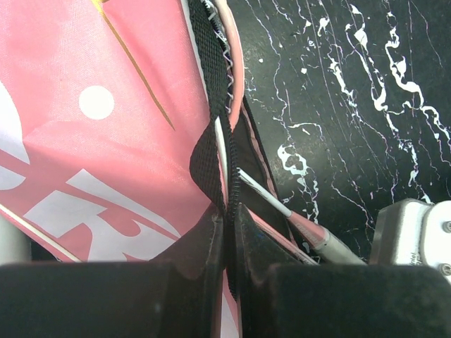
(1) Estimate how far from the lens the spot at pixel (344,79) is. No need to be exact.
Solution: ~336 mm.
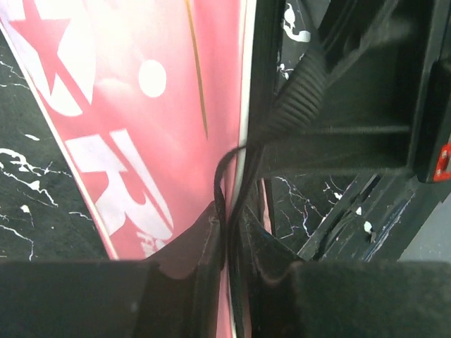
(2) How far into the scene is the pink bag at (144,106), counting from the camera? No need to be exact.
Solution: ~262 mm.
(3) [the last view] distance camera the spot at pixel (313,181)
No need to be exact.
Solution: ~358 mm.
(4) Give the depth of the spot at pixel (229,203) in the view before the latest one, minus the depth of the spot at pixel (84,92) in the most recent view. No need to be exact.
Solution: -125 mm.
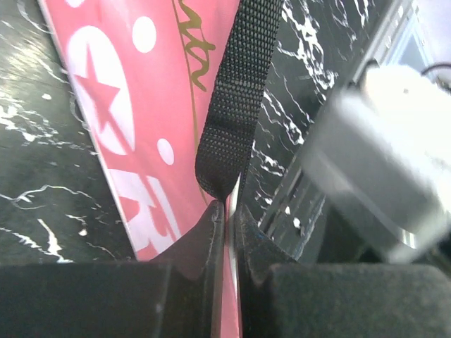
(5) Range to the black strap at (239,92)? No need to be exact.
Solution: ~134 mm.
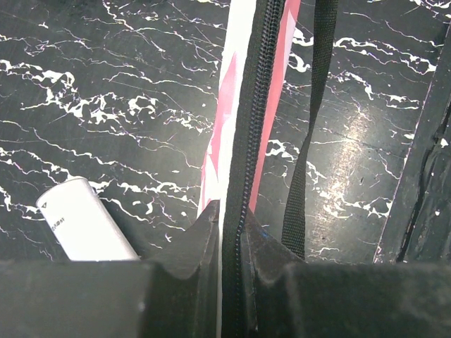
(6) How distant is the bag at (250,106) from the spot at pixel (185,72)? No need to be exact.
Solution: ~358 mm.
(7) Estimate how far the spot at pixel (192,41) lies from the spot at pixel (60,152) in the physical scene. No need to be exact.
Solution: ~249 mm.
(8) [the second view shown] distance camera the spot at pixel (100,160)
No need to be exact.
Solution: ~264 mm.
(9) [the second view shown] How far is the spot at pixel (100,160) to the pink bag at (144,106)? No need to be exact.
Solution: ~60 mm.
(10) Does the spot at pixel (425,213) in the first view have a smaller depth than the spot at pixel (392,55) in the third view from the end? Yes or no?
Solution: No.
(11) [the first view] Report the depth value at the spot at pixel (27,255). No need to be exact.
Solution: ~269 mm.
